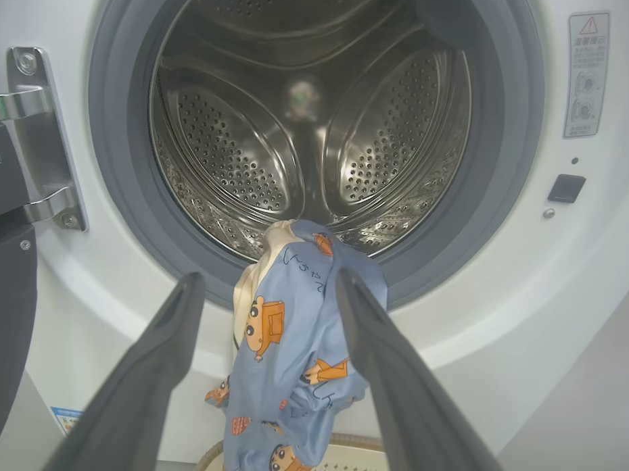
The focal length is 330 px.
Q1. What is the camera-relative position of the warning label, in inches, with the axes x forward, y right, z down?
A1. (8.6, 8.4, -4.6)

